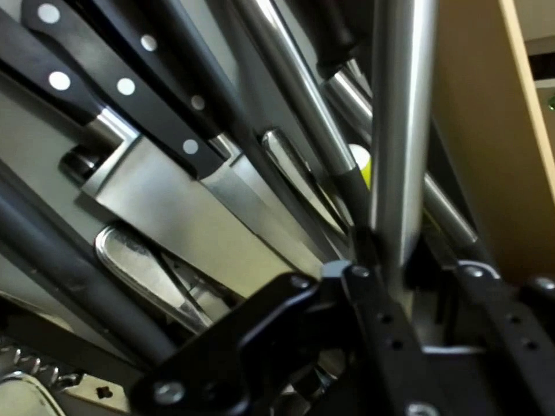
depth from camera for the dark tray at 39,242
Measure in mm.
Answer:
Roughly 181 millimeters.
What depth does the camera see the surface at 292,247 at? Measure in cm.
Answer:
Roughly 24.8 centimeters.
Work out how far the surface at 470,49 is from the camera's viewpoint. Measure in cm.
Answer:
Roughly 25.5 centimeters.
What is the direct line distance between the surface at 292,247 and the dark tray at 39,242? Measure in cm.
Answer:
Roughly 12.6 centimeters.
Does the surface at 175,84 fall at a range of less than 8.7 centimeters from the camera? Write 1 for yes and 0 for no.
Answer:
0
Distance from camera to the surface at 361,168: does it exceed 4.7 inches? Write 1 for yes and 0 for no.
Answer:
1
